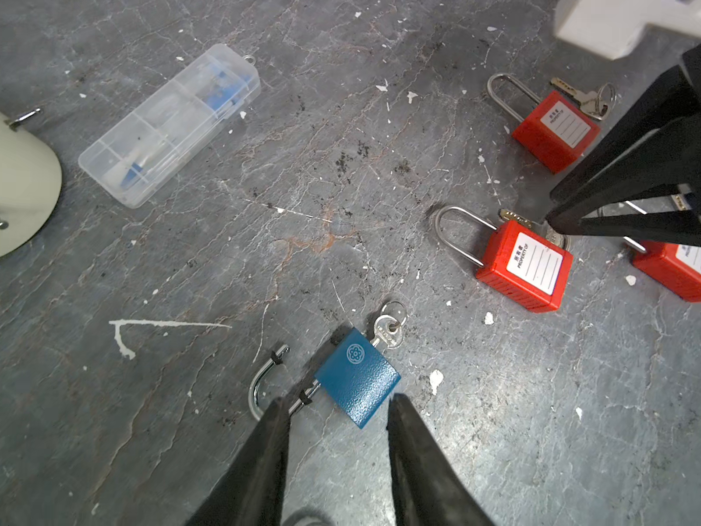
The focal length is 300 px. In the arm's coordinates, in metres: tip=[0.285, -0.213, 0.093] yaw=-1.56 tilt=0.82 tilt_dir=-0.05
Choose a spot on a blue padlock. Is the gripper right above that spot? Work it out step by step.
Blue padlock: at (357, 380)
Going straight down, the gripper lands at: (326, 397)
Offset right in the picture: about 0.017 m
Offset up in the picture: about 0.008 m
Picture right, in the arm's axes = (cos(yaw), sin(yaw)) = (cos(-1.56), sin(-1.56)) = (0.011, -1.000)
Picture up, in the arm's axes = (-sin(yaw), cos(yaw)) = (1.000, 0.011)
Move = offset right * picture right + offset up * picture up = 0.017 * (0.011, -1.000) + 0.008 * (1.000, 0.011) = (0.008, -0.017) m
New position = tip + move = (0.285, -0.213) + (0.008, -0.017) = (0.293, -0.230) m
Distance to move = sqrt(0.008^2 + (-0.017)^2) = 0.019 m
Lined up (within 0.02 m)? 0.019 < 0.02, so yes
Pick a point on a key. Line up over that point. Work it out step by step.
Key: at (389, 334)
Going straight down, the gripper lands at: (326, 397)
Offset right in the picture: about 0.037 m
Offset up in the picture: about 0.032 m
Picture right, in the arm's axes = (cos(yaw), sin(yaw)) = (cos(-1.56), sin(-1.56)) = (0.011, -1.000)
Picture up, in the arm's axes = (-sin(yaw), cos(yaw)) = (1.000, 0.011)
Move = offset right * picture right + offset up * picture up = 0.037 * (0.011, -1.000) + 0.032 * (1.000, 0.011) = (0.032, -0.037) m
New position = tip + move = (0.285, -0.213) + (0.032, -0.037) = (0.317, -0.250) m
Distance to move = sqrt(0.032^2 + (-0.037)^2) = 0.049 m
Lined up before the move (within 0.02 m)? 0.049 >= 0.02, so no
